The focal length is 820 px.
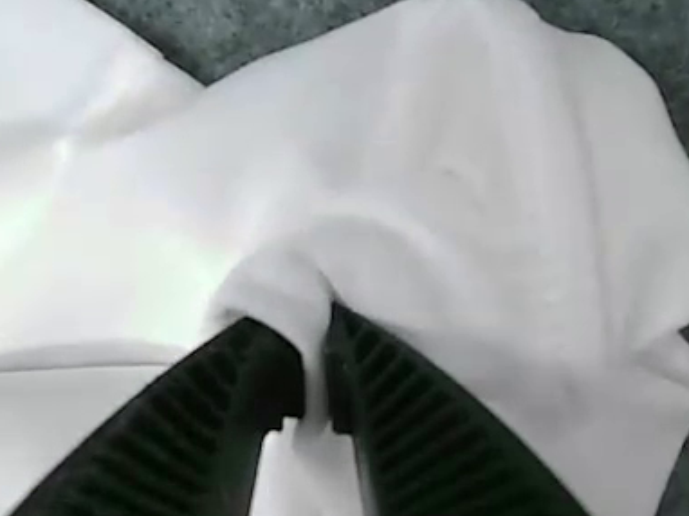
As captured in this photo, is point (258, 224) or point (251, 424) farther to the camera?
point (258, 224)

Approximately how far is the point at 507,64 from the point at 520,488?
0.225ft

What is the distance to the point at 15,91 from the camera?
0.483 feet

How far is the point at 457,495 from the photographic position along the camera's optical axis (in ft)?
0.310

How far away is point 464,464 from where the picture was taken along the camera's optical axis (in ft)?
0.324

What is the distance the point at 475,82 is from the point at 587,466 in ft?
0.226

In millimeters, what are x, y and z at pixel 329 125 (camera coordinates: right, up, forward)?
(-3, 22, 136)

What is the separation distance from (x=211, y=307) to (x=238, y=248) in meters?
0.011

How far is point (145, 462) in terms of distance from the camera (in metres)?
0.099

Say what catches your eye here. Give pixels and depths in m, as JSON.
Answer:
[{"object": "white shirt", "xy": [450, 183], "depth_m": 0.135}]

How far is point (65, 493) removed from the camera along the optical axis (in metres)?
0.093

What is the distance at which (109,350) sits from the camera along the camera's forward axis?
0.150 meters

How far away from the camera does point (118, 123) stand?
14.7 cm

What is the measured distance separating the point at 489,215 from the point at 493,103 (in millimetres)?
18

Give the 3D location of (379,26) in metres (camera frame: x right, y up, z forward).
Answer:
(0.006, 0.039, 0.135)

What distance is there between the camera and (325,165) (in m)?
0.136
